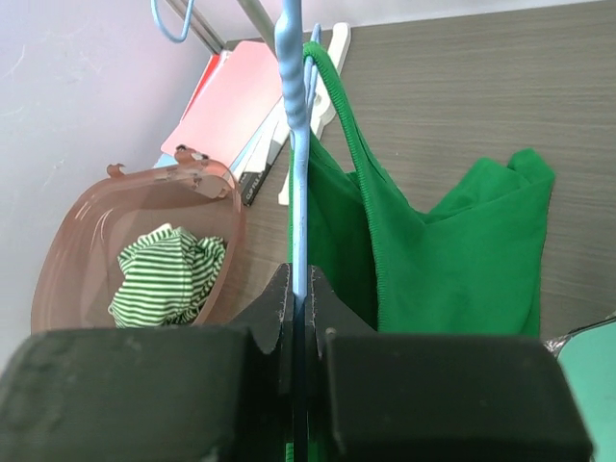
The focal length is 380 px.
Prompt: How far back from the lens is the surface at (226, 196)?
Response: I'd estimate 65.8 cm.

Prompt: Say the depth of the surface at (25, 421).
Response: Somewhere near 2.9 cm.

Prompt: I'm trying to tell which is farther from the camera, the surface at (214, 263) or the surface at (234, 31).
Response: The surface at (234, 31).

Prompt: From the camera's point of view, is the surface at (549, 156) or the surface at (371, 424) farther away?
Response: The surface at (549, 156), it's more distant.

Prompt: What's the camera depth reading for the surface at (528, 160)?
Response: The depth is 45.7 cm.

